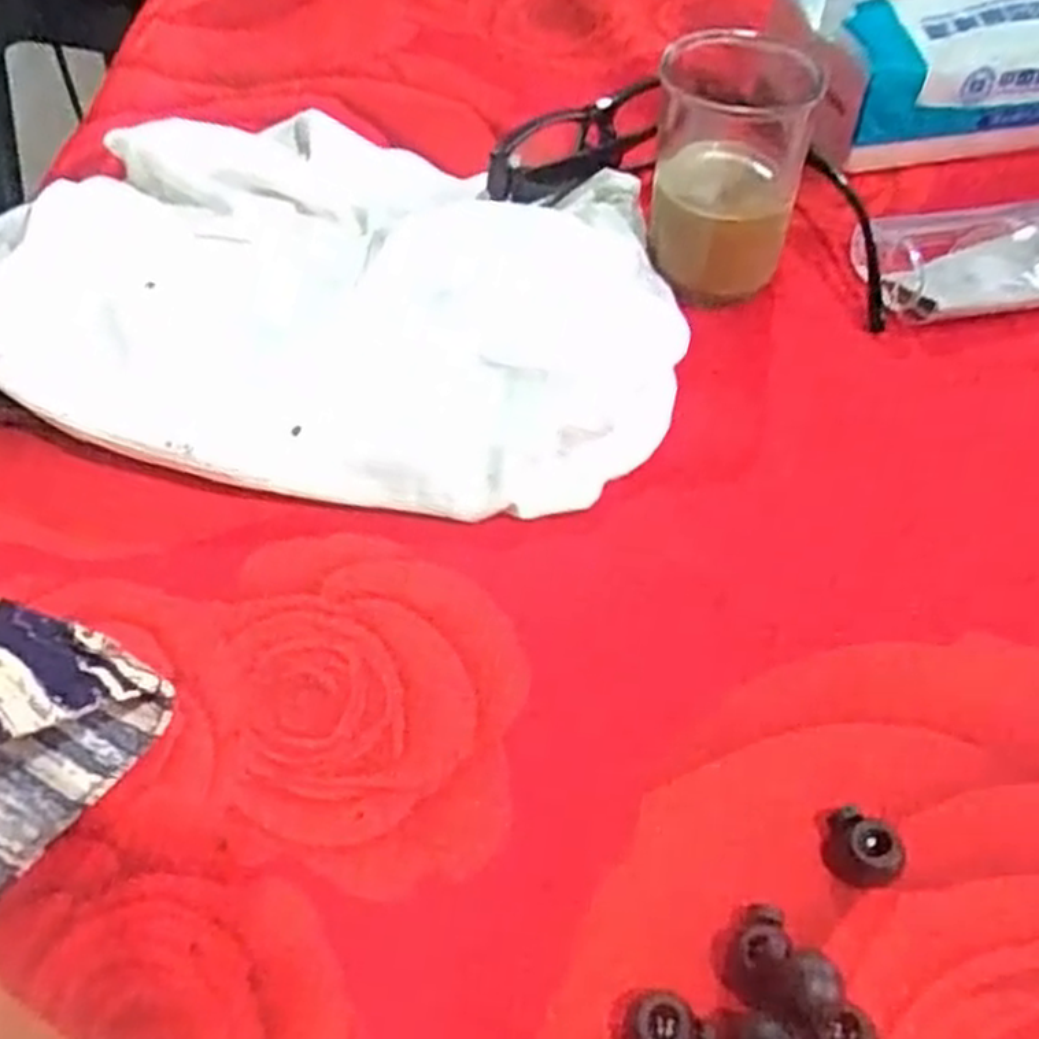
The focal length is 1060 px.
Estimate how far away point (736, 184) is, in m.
0.346
